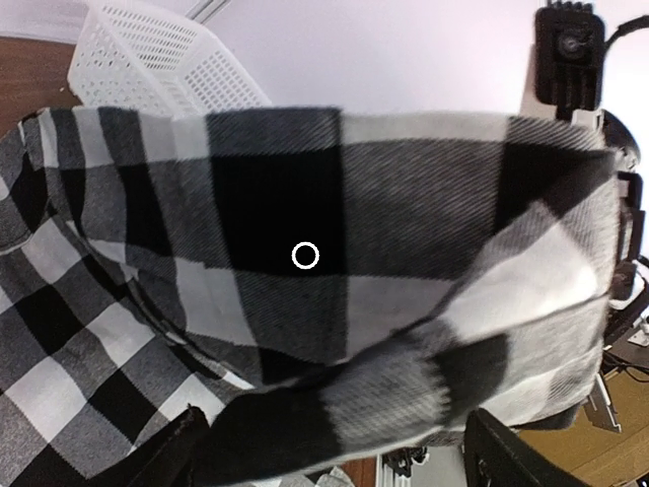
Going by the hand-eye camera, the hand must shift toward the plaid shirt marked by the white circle up.
